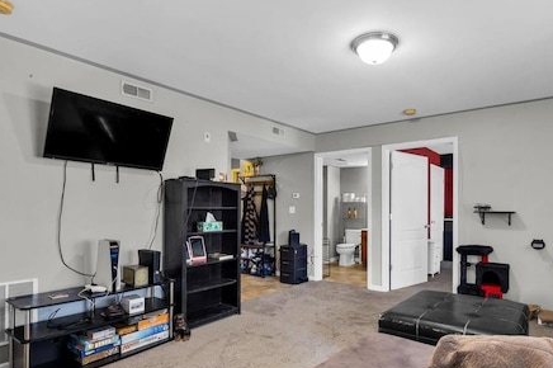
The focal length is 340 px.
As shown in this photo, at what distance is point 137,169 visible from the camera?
3.55 m

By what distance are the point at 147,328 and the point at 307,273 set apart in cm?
315

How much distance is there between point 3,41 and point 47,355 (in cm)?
244

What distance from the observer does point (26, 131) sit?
294cm

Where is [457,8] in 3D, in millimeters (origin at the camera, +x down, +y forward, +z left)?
(-1133, 2115, -1180)

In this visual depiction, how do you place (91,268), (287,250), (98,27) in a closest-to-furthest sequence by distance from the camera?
(98,27) → (91,268) → (287,250)

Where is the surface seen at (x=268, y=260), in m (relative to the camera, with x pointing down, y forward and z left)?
(1.42, 6.13, 0.11)

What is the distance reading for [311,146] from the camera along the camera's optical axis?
576 centimetres

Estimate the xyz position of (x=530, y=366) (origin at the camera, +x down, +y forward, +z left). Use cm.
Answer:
(44, 70, -61)

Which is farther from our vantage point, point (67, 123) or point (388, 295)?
point (388, 295)

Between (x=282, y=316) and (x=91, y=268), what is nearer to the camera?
(x=91, y=268)

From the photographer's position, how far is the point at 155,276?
321 cm

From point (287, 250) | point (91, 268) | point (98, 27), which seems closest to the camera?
point (98, 27)

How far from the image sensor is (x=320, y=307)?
4045 mm

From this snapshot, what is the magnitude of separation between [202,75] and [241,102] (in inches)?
32.3

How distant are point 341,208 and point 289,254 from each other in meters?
2.83

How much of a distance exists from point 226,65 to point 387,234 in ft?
10.7

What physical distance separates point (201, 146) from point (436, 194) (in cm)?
455

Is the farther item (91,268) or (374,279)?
(374,279)

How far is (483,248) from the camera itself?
376 cm

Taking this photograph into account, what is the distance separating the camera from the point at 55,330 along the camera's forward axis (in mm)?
2585

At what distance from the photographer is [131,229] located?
346cm

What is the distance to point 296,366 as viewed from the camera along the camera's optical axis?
2.52 meters
